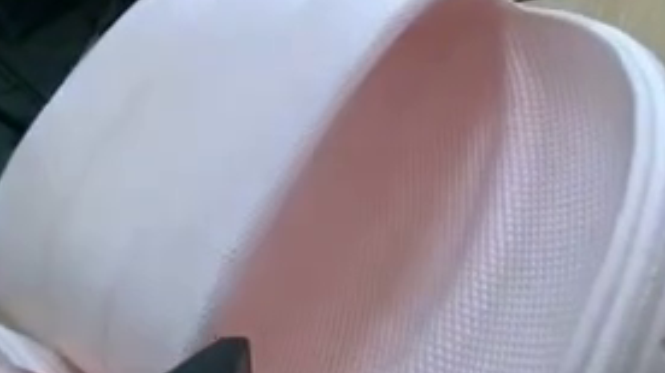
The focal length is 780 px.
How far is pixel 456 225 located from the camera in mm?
118

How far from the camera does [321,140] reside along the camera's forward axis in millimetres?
128

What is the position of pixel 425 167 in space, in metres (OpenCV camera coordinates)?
(0.015, -0.003, 0.125)

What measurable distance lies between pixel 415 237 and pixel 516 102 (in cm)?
2.6

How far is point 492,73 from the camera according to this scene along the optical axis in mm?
124

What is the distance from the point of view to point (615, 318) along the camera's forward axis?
8.7 cm

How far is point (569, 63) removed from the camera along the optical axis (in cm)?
11.5

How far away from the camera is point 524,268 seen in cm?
10.5

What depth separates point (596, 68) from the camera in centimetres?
11.1

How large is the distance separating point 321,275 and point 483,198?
0.029 m

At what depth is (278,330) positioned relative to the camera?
0.407 ft

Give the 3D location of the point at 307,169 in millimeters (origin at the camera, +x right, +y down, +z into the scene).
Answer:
(-4, -3, 128)

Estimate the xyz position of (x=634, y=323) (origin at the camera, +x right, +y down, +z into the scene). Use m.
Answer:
(0.034, 0.016, 0.087)

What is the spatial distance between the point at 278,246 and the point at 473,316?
0.035m

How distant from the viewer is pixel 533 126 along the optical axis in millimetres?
115
